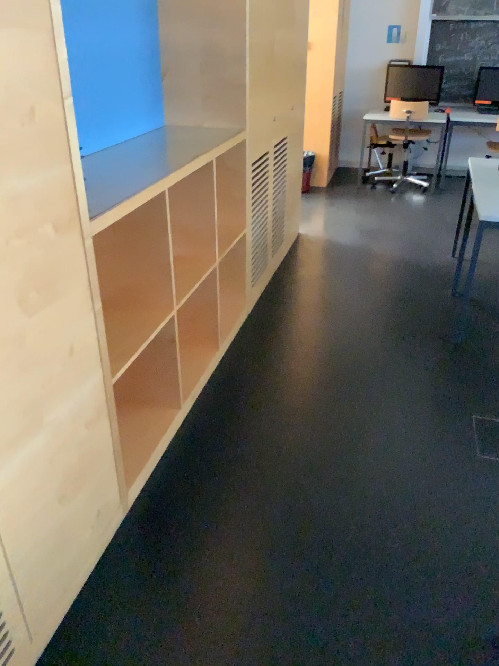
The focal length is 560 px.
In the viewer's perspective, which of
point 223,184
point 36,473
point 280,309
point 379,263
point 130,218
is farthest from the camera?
point 379,263

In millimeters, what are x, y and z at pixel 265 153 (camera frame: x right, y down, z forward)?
(102, -1058, 3414)

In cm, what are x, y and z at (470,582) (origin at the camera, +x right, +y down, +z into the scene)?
(70, 81, 175)

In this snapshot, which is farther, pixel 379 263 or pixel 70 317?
pixel 379 263

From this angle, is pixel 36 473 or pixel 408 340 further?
pixel 408 340

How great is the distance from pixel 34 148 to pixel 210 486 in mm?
1371

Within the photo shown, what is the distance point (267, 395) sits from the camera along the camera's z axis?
104 inches

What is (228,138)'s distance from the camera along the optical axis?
290 cm

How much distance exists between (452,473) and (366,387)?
0.65m

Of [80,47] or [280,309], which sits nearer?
[80,47]

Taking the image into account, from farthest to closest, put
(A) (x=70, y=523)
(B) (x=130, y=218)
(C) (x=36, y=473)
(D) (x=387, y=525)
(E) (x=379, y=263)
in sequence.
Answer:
(E) (x=379, y=263) → (B) (x=130, y=218) → (D) (x=387, y=525) → (A) (x=70, y=523) → (C) (x=36, y=473)

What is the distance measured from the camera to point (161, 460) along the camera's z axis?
2225mm

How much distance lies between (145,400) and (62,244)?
1.16m

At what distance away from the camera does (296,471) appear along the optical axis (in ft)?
7.17

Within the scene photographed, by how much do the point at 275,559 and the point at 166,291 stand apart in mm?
1145

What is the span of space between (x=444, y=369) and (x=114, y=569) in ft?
6.13

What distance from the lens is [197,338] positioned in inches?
110

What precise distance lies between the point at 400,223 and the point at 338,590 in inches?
151

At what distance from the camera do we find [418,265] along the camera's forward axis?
4086 millimetres

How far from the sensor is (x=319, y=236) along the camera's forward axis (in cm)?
465

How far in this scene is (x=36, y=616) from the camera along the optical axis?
150cm

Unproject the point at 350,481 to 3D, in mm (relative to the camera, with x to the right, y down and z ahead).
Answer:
(394, 597, 2133)

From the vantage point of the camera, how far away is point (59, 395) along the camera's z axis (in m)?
1.48
